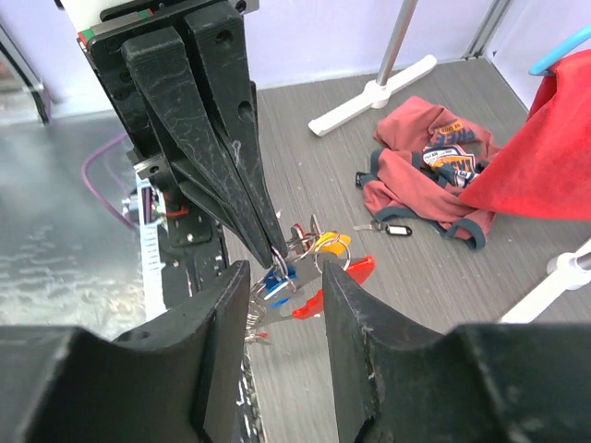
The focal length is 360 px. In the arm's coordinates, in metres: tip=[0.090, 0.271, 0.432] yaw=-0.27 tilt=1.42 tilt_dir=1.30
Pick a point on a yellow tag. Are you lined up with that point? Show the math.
Yellow tag: pixel (327, 244)
Going straight down, the gripper lands at: (275, 393)
Error right in the image ≈ 0.025 m
Error up in the image ≈ 0.037 m
Image right, in the arm's axes = (cos(yaw), sin(yaw)) = (cos(-0.27), sin(-0.27)) = (0.964, -0.267)
Image up, in the arm's axes = (-sin(yaw), cos(yaw)) = (0.267, 0.964)
Move = error right · image right + error up · image up = 0.025 · (0.964, -0.267) + 0.037 · (0.267, 0.964) = (0.034, 0.029) m
Goal = tip + move = (0.090, 0.271) + (0.034, 0.029) = (0.124, 0.300) m
Length of the move = √(0.034² + 0.029²) = 0.045 m
Lined up (within 0.02 m)? 0.045 ≥ 0.02, so no
